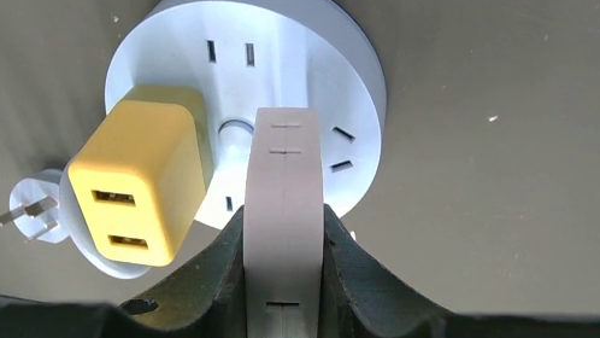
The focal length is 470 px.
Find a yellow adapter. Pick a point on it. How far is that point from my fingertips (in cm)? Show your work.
Where the fingertips would meet: pixel (286, 212), depth ≈ 14.9 cm
Yellow adapter: pixel (139, 174), depth ≈ 12.6 cm
Ahead = object depth - fingertip depth = 12.6 - 14.9 = -2.3 cm
Right of the fingertips ≈ -3.9 cm
Down from the fingertips ≈ -1.3 cm
Distance = √(ahead² + right² + down²) = √((-2.3)² + (-3.9)² + (-1.3)²) = 4.7 cm
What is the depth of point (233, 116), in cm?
16.2
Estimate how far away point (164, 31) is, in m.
0.147
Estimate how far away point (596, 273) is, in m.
0.213
